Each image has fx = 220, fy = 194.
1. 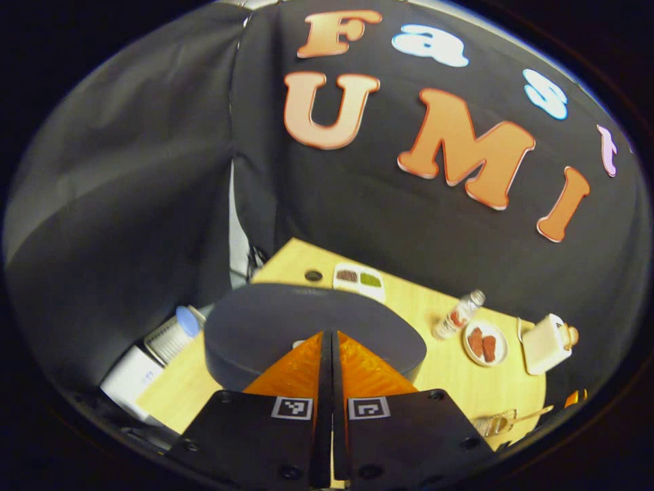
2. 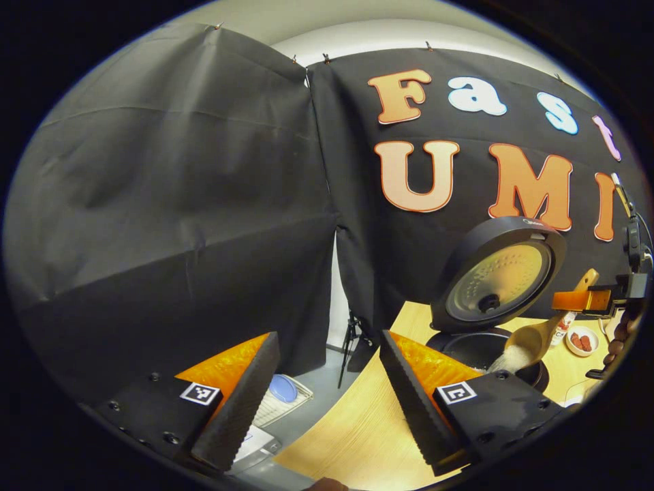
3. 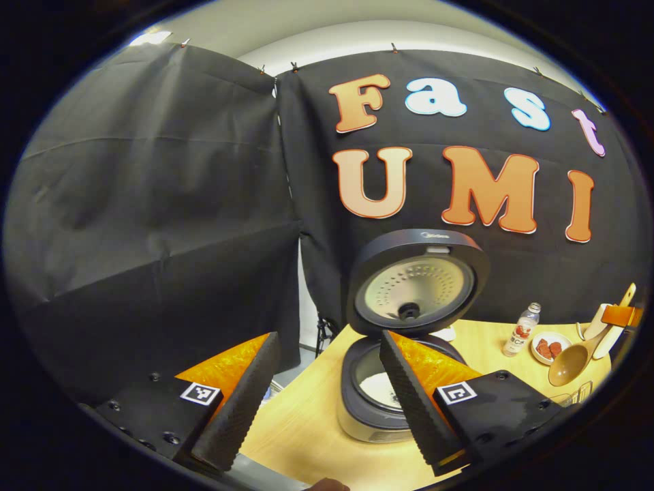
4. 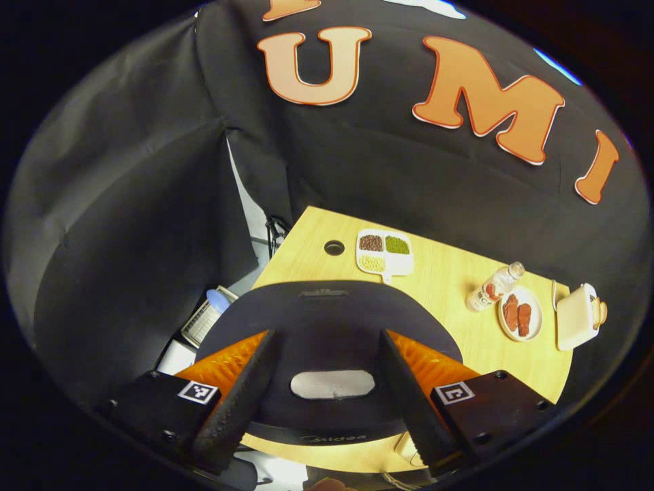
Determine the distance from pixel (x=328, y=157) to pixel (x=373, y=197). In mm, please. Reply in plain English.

As the crow flies, pixel (x=328, y=157) to pixel (x=373, y=197) is 203 mm.

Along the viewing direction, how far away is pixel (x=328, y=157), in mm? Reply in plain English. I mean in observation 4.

Relative to the camera, pixel (x=328, y=157) sits at a depth of 626 mm.

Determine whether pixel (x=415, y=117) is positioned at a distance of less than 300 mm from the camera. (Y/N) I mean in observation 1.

N

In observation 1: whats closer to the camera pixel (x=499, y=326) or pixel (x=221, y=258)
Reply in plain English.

Depth-wise, of pixel (x=499, y=326) and pixel (x=221, y=258), the nearer is pixel (x=499, y=326).

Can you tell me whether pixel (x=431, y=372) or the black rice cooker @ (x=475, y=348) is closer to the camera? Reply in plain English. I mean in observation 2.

Out of pixel (x=431, y=372) and the black rice cooker @ (x=475, y=348), closest to the camera is pixel (x=431, y=372).

